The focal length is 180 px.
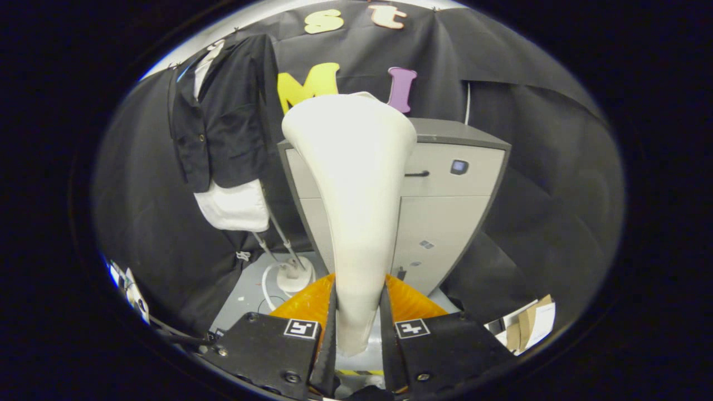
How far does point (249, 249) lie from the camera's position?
1.296 m

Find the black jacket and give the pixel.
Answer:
(223, 111)

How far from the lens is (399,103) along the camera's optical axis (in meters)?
0.707

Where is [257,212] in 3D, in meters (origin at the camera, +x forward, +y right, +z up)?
(0.477, -0.314, -0.033)

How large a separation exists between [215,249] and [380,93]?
166.9cm

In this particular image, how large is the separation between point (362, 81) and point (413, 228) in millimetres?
733

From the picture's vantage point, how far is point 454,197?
0.388m

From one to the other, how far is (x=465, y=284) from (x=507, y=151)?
34.30 inches

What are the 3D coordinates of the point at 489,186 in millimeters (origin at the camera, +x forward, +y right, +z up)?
(355, 312, 45)

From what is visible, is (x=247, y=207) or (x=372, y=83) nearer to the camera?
(x=247, y=207)

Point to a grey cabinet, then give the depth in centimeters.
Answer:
(451, 200), 39.5 centimeters

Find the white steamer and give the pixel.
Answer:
(351, 184)

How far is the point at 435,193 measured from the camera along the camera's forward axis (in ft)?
1.266

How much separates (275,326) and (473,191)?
45.2 cm

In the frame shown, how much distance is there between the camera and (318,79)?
0.591 m

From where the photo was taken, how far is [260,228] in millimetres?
513

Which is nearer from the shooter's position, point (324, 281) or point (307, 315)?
point (307, 315)

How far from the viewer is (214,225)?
487 mm

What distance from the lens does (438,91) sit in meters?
0.632

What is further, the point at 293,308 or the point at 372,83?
the point at 372,83
